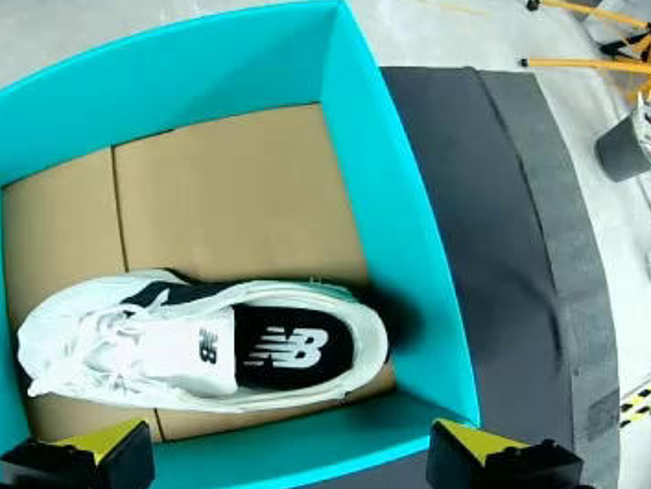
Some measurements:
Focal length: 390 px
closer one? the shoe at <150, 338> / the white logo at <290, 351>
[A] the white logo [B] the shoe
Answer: B
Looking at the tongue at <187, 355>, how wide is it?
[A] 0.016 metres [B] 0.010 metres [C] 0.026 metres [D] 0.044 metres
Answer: D
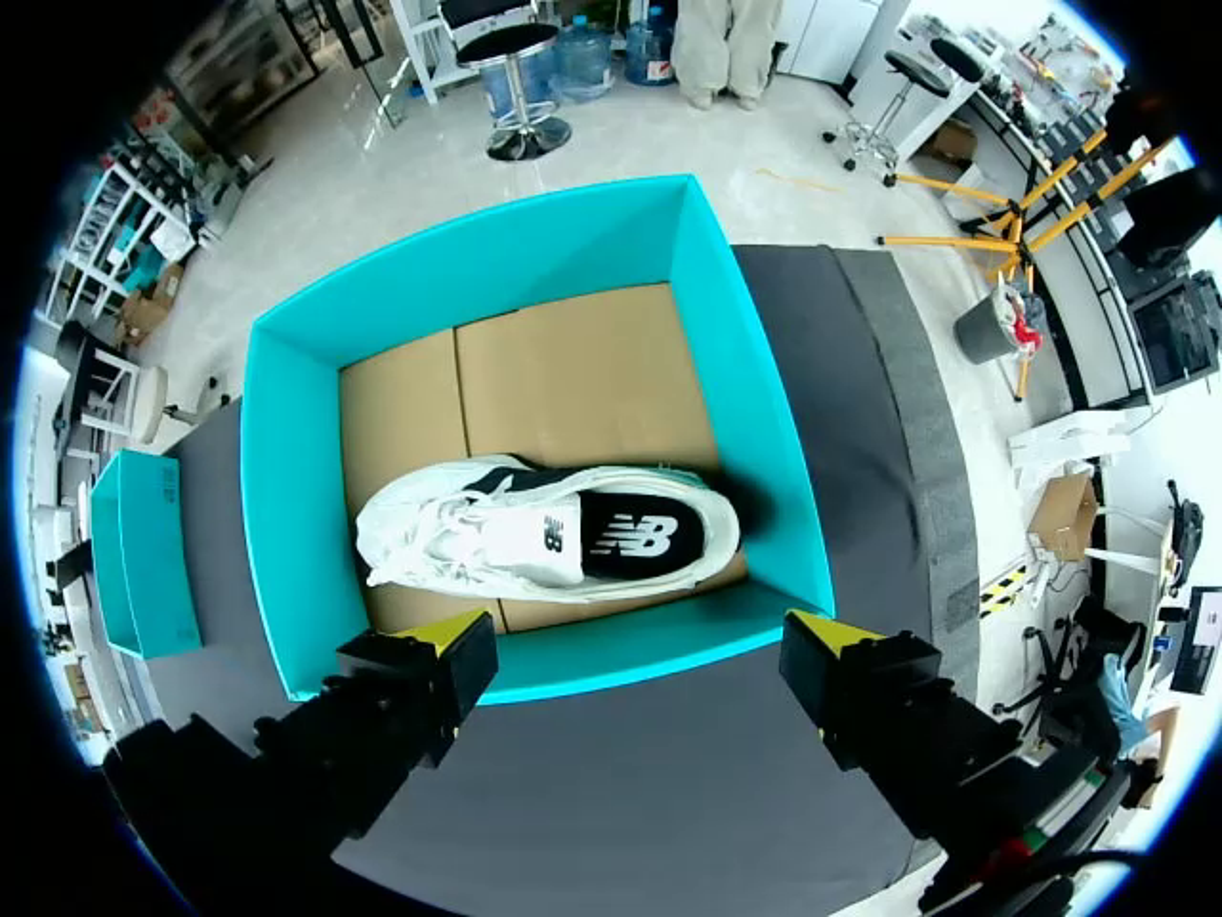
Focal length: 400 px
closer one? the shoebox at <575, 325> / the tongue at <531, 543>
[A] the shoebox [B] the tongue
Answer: B
